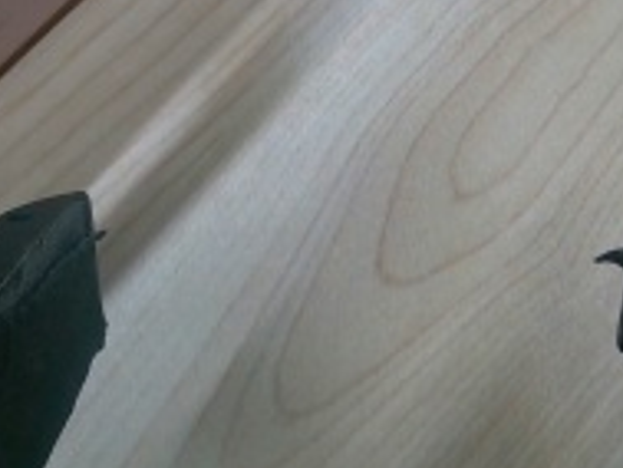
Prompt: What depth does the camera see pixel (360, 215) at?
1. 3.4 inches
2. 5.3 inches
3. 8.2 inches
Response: 2

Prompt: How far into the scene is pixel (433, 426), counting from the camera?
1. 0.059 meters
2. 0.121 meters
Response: 2

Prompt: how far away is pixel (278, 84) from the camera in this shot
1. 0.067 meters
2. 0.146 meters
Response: 2

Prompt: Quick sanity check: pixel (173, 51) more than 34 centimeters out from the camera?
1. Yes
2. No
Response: 2

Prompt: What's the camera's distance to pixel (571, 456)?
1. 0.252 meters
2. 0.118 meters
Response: 2

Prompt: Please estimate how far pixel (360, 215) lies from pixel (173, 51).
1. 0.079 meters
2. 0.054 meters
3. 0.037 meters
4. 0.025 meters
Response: 2

